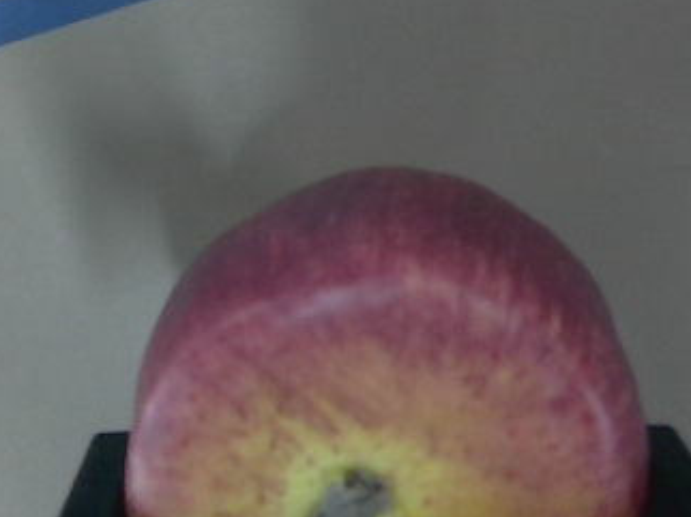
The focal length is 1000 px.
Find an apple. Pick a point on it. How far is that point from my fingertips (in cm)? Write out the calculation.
Where the fingertips would meet: at (379, 470), depth ≈ 16.0 cm
Apple: at (389, 419), depth ≈ 13.3 cm
Forward = object depth - fingertip depth = 13.3 - 16.0 = -2.7 cm
Right of the fingertips ≈ -0.1 cm
Down from the fingertips ≈ -1.6 cm
Total distance = √(forward² + right² + down²) = √((-2.7)² + (-0.1)² + (-1.6)²) = 3.1 cm
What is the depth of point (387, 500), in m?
0.134
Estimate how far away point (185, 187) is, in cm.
20.5
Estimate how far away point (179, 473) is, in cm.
13.3
